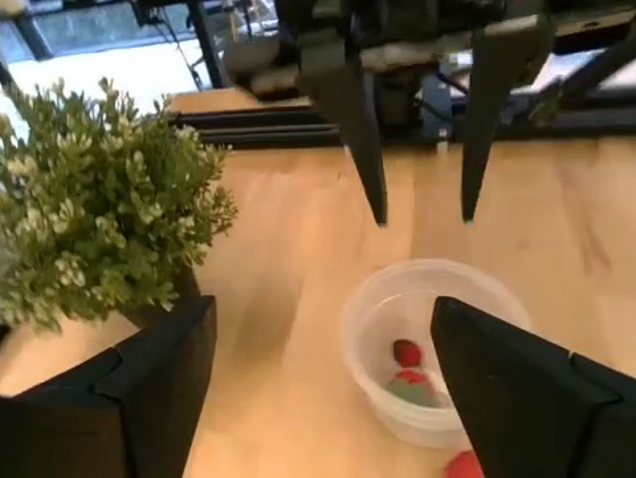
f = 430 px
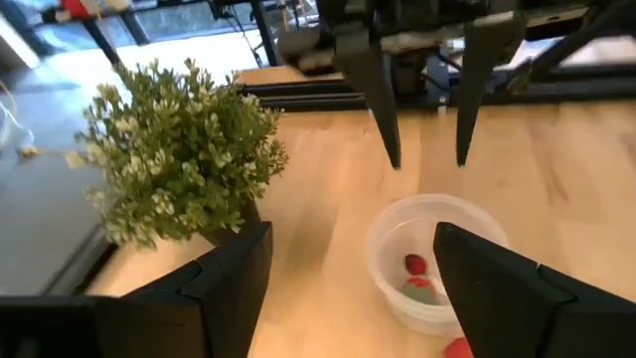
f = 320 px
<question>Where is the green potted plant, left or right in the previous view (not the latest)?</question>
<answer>left</answer>
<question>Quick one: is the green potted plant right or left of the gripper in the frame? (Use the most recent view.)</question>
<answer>left</answer>
